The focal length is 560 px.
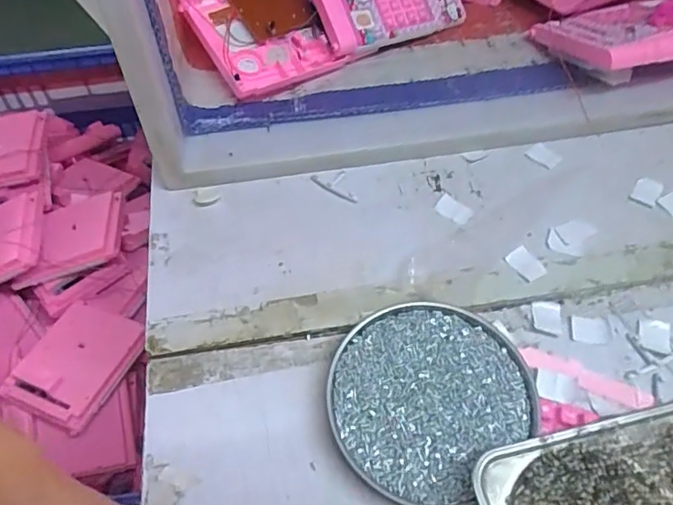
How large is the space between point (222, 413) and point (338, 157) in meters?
0.242

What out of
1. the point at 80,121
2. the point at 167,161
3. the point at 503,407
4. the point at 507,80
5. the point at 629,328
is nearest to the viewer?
the point at 503,407

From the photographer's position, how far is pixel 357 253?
462 millimetres

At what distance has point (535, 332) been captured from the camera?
0.429 metres

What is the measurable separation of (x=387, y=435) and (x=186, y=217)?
0.250 metres

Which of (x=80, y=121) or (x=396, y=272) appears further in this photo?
(x=80, y=121)

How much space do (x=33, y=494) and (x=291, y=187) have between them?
305 millimetres

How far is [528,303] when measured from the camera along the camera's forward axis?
0.441 metres

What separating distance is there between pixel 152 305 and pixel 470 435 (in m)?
0.253

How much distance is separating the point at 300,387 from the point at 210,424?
0.222 feet

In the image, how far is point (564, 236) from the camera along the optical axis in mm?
468

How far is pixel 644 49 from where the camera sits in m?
0.477

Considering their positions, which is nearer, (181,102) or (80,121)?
(181,102)

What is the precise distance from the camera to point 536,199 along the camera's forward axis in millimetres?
490

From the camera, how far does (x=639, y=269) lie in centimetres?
45.4

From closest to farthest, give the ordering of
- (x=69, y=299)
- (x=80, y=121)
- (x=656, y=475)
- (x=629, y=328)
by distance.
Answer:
1. (x=656, y=475)
2. (x=629, y=328)
3. (x=69, y=299)
4. (x=80, y=121)

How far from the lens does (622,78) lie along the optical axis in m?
0.510

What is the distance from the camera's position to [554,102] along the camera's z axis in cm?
53.1

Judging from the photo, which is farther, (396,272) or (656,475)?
(396,272)

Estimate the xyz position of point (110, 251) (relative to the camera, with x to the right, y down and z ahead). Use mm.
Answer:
(-318, -2, 773)

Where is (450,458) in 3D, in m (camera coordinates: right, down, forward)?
(0.072, 0.131, 0.367)

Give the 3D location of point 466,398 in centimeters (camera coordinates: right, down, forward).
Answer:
(8.7, 9.7, 38.6)

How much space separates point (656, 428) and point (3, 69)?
116.5cm
